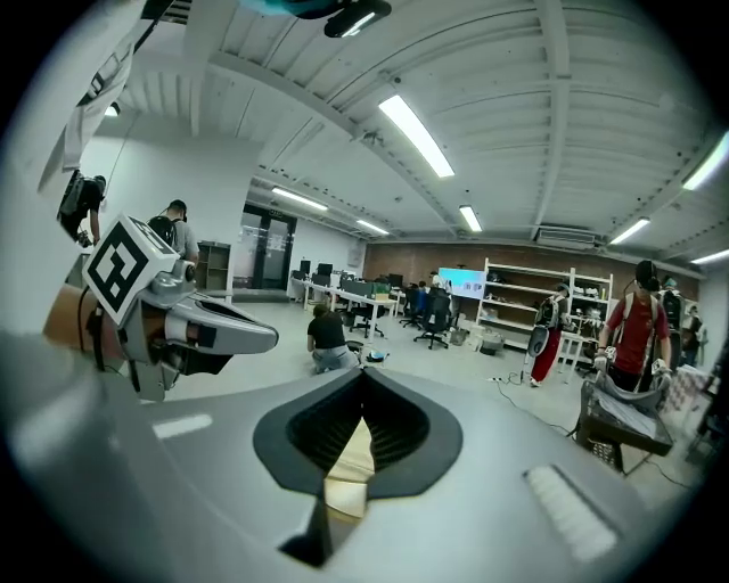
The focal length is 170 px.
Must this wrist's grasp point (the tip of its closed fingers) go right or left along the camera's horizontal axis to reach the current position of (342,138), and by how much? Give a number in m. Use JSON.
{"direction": "left", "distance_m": 0.279}

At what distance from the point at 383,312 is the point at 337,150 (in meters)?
2.924

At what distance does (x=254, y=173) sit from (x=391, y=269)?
4951 mm

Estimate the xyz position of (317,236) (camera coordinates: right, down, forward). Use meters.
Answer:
(-1.603, -1.643, 5.707)

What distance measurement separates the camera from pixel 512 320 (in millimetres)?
3343

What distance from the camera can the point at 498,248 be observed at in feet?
12.618

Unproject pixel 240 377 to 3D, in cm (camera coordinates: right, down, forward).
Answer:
(-125.0, 95.0, 141.1)

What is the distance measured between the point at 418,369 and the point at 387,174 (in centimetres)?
309.2

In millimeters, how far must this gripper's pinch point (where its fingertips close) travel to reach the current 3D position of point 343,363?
1658

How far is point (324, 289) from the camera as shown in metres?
3.800

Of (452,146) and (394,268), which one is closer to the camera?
(452,146)

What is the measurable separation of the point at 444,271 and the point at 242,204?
4.719 meters

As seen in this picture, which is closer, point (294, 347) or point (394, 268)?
point (294, 347)

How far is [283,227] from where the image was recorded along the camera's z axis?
16.351ft

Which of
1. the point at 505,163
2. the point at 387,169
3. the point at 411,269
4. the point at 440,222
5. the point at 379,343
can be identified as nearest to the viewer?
the point at 505,163

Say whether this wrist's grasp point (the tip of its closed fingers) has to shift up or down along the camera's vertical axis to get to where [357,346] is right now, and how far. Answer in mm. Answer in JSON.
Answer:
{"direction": "down", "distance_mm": 837}

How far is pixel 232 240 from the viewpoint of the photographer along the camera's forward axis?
2.002 metres

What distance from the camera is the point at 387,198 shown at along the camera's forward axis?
3535 millimetres

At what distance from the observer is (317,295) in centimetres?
452.0

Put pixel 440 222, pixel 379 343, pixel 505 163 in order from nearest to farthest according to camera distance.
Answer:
pixel 505 163
pixel 379 343
pixel 440 222

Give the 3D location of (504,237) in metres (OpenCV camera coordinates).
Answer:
(3.919, -1.310, 3.979)

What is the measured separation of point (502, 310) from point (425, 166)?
3.670 metres

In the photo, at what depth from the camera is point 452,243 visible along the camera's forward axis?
15.456 feet

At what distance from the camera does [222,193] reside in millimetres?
1785

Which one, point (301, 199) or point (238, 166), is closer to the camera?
point (238, 166)

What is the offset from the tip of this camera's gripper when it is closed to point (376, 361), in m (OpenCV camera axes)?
(0.180, 1.029, 2.183)

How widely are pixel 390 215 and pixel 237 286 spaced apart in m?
4.693
